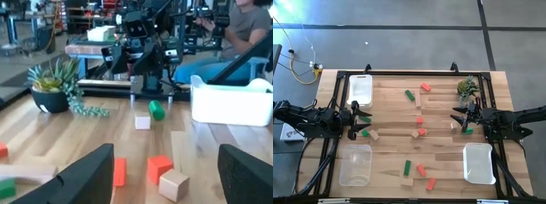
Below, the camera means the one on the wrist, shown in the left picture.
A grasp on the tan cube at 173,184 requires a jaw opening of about 44 mm.
